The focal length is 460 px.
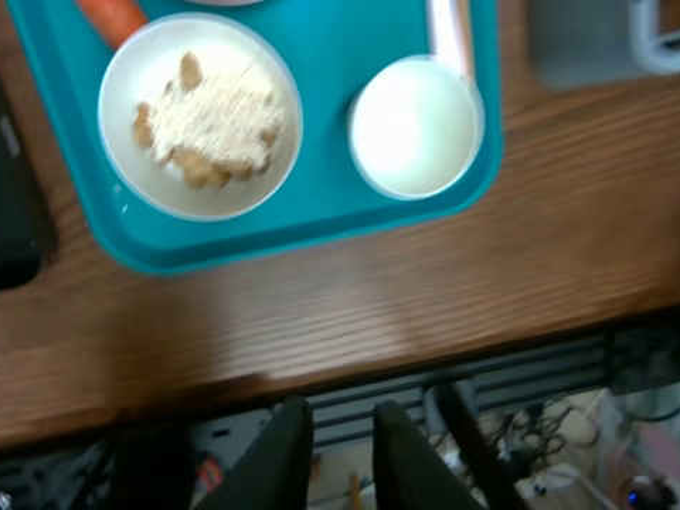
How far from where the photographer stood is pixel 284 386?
401 mm

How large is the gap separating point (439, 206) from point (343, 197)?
0.074 metres

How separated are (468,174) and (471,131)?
0.089 m

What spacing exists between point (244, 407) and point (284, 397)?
3.8 cm

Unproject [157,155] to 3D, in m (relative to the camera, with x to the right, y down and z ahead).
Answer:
(-0.121, -0.066, 0.306)

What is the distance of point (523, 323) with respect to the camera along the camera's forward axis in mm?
414

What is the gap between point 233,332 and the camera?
379mm

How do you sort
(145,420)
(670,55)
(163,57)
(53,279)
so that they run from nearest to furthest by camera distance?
(670,55)
(163,57)
(53,279)
(145,420)

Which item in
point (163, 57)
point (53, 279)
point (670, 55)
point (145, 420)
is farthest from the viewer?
point (145, 420)

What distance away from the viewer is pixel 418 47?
0.325 meters

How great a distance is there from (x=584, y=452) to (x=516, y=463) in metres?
0.071

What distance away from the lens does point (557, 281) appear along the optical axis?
0.404m

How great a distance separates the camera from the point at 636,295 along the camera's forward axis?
1.376ft

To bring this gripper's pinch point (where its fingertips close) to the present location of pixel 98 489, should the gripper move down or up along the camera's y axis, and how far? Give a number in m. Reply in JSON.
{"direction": "down", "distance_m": 0.130}

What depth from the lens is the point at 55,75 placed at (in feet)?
0.965

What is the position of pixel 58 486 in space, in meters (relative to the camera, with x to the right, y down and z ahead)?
(-0.227, 0.187, 0.369)

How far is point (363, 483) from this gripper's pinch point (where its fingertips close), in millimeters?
388

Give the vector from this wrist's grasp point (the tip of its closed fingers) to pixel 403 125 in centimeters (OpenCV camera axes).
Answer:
(3.8, -11.3, 18.4)

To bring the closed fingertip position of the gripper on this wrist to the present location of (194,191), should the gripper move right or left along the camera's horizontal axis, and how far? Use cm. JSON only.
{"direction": "left", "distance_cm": 9.8}

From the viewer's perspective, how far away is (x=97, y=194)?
12.58 inches

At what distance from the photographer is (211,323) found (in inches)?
14.70

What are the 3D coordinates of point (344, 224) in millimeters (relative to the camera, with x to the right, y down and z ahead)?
(4, -23, 352)

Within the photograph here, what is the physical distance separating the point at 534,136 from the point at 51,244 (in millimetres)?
369

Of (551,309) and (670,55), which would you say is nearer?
(670,55)

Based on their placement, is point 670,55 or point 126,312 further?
point 126,312

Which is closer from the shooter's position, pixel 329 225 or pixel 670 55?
pixel 670 55
